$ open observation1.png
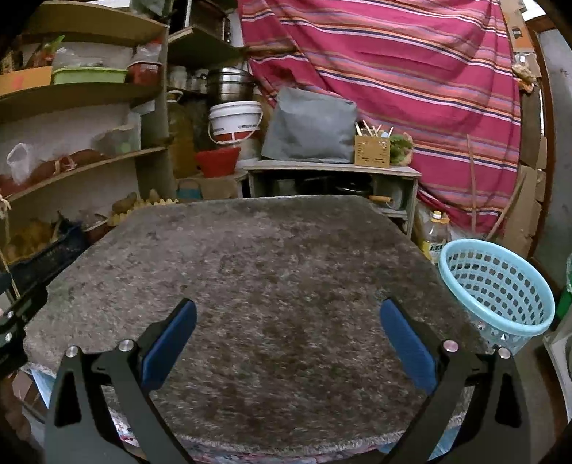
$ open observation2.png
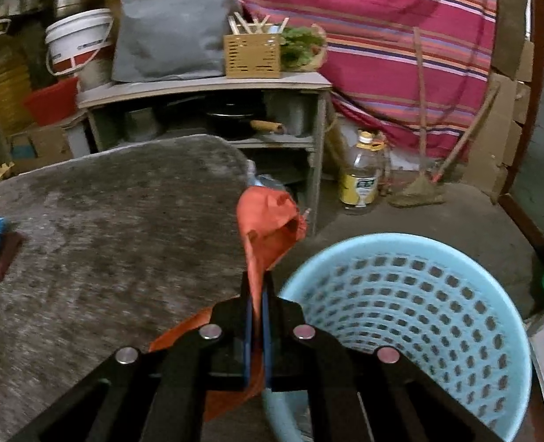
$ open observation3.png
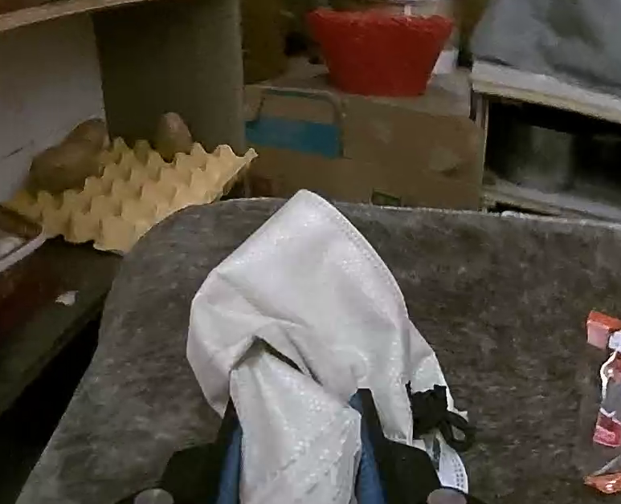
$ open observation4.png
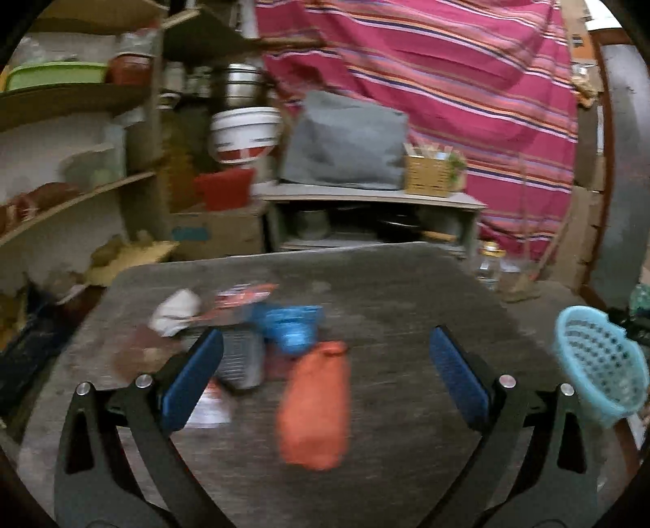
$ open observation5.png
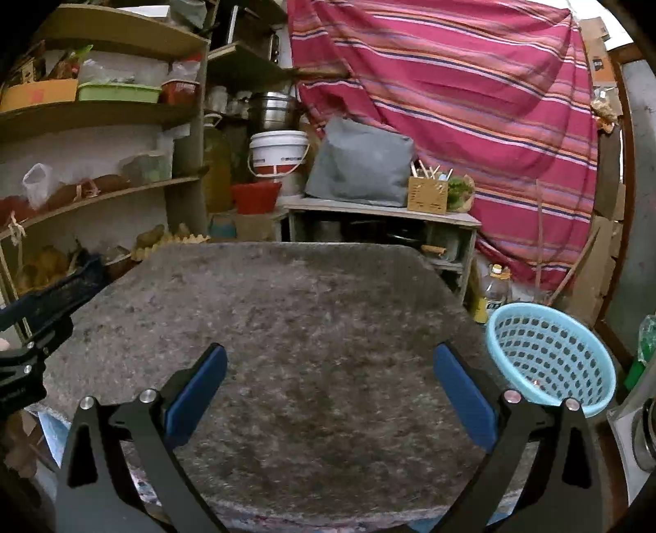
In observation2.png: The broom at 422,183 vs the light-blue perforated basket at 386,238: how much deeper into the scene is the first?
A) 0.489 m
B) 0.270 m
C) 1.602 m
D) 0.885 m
D
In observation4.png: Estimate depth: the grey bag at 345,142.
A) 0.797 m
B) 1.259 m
A
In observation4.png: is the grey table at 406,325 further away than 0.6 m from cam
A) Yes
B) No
B
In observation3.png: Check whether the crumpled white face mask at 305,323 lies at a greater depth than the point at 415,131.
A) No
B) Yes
A
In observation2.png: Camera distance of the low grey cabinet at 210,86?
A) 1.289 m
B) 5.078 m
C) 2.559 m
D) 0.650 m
D
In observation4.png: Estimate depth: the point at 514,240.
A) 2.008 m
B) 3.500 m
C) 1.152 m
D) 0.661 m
C
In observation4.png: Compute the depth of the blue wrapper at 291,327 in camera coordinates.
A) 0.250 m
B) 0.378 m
A
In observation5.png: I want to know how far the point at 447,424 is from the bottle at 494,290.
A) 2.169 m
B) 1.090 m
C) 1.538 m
B
